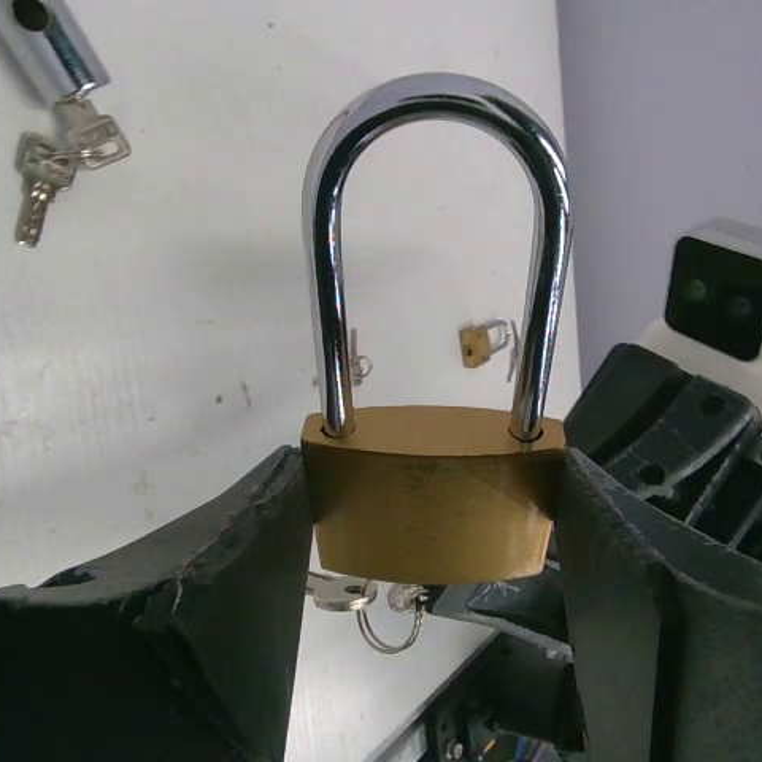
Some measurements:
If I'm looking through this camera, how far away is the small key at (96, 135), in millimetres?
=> 231
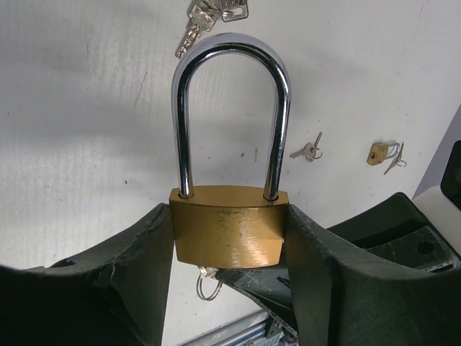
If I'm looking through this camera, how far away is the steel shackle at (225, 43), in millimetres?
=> 102
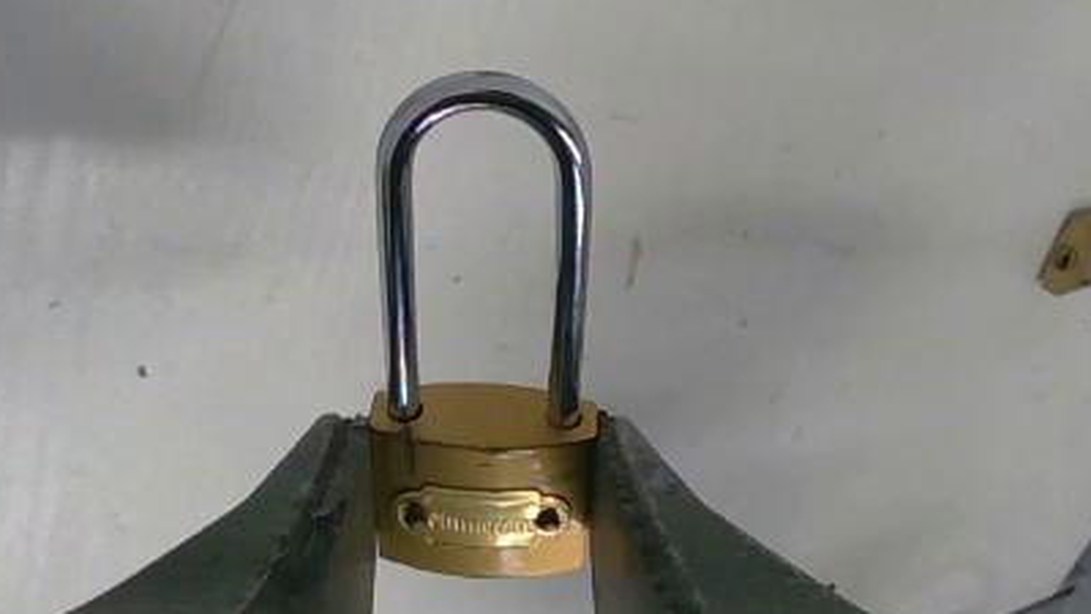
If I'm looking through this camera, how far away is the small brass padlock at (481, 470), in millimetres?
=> 139
